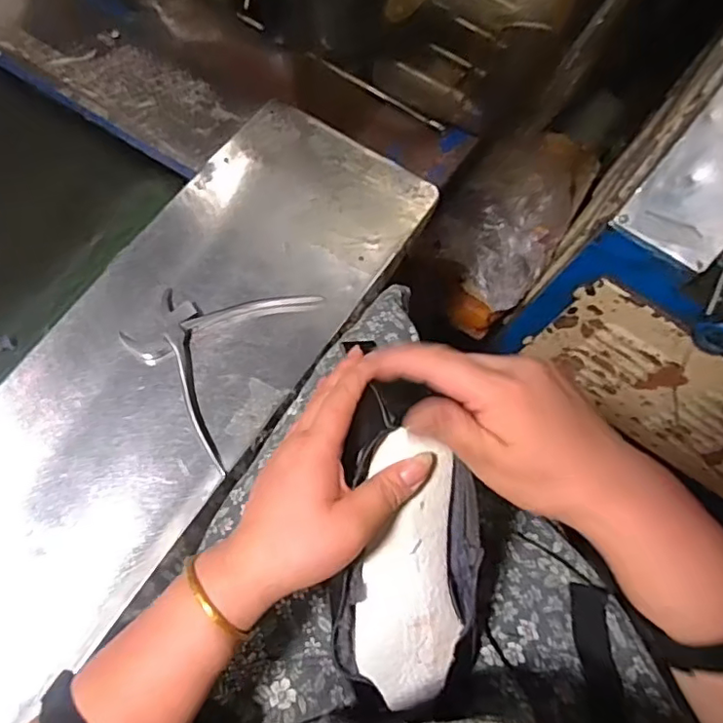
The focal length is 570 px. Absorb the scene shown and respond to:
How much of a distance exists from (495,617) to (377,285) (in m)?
0.33

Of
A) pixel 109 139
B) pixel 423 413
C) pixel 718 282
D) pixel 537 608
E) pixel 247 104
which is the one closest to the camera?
pixel 423 413

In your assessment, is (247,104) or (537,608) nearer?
(537,608)

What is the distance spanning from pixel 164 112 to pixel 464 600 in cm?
58.7

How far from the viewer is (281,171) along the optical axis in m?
0.63

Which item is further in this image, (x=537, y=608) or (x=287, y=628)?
(x=537, y=608)

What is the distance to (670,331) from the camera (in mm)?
897

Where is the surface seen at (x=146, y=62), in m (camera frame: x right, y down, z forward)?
(-0.255, -0.345, 0.671)

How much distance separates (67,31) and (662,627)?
0.85 meters

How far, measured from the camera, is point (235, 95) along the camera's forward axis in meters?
0.73

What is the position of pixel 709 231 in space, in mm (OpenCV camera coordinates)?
(422, -156, 812)

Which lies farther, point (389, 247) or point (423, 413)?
point (389, 247)

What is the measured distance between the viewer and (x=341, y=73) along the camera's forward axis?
2.502ft

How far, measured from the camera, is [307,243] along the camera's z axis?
0.59 metres

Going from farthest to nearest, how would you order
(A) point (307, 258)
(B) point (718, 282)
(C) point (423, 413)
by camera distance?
(B) point (718, 282) → (A) point (307, 258) → (C) point (423, 413)

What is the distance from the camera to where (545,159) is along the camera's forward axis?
1.22m

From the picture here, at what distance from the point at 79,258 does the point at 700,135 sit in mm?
748

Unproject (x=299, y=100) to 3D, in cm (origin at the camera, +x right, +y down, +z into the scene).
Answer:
(-8.5, -32.2, 74.6)

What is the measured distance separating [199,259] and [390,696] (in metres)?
0.42

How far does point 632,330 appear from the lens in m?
0.94

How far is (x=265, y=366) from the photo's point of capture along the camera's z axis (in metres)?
0.54

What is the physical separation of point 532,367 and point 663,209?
60.1cm

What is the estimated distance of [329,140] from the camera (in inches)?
25.49
